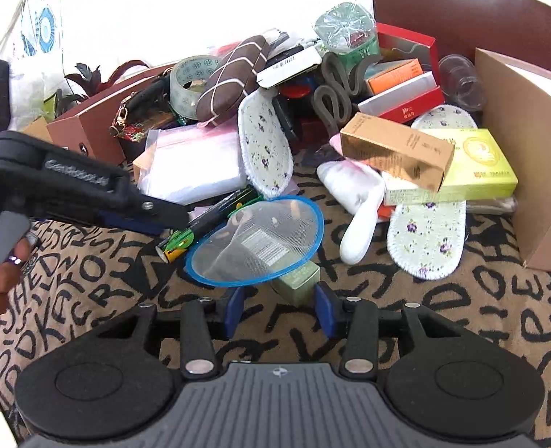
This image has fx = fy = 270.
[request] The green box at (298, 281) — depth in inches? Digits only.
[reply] 5.5
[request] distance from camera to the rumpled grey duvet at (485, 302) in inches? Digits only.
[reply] can't see any rumpled grey duvet
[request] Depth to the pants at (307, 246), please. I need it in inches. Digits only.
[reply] pants not visible
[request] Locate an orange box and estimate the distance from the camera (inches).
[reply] (396, 76), 9.2 in
